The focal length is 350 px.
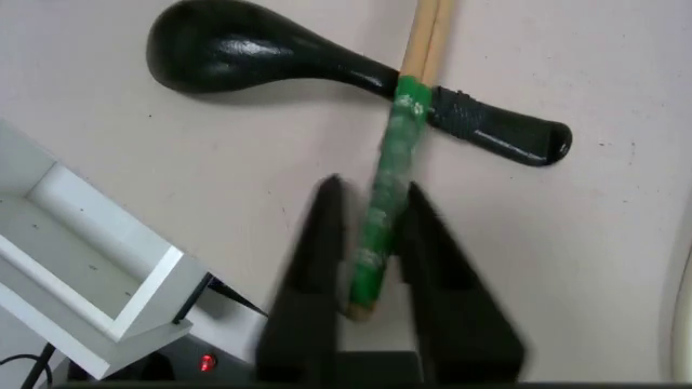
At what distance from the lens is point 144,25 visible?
15.0 cm

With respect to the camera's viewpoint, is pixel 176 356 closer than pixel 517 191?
No

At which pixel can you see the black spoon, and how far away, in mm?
(249, 54), 124 mm

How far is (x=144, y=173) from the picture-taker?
13.8 cm

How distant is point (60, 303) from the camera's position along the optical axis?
0.392m

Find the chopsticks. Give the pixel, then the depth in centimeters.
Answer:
(417,49), 12.5 centimeters

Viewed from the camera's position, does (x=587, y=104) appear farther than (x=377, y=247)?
Yes

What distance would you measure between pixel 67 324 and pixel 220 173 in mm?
365

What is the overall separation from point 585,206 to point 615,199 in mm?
14

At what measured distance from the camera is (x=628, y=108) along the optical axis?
0.151 m

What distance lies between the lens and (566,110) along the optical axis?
0.490 feet

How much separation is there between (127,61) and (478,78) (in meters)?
0.148

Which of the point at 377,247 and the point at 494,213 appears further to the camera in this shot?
the point at 494,213

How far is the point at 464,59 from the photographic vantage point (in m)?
0.152

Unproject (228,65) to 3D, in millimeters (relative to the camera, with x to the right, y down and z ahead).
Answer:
(-41, -47, 126)

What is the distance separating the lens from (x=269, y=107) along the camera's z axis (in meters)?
0.145

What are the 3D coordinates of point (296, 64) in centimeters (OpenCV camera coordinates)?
(-1.6, -4.6, 12.4)

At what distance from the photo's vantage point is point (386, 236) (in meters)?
0.113

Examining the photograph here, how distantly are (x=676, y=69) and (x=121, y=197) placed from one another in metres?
0.241
